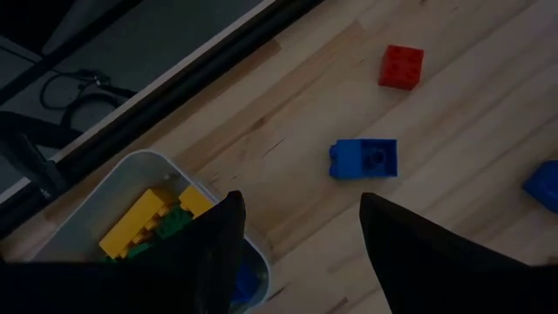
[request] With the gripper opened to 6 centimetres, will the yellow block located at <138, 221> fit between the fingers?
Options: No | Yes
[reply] Yes
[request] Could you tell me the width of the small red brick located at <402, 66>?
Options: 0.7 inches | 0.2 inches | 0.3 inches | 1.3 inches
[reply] 1.3 inches
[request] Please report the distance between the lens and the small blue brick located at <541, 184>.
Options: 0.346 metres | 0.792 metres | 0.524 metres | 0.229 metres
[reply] 0.229 metres
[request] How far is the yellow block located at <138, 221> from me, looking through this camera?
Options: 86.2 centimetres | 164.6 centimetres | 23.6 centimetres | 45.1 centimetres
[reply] 23.6 centimetres
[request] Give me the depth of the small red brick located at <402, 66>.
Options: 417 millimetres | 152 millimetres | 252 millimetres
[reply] 252 millimetres
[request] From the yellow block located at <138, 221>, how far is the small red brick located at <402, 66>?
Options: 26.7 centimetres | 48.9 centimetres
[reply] 26.7 centimetres
